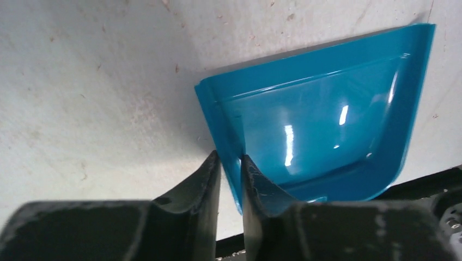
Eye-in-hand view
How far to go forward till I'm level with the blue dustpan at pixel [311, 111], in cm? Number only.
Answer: 2
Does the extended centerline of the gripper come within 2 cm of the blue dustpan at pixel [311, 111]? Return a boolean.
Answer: False
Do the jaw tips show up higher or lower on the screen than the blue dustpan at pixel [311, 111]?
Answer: Lower
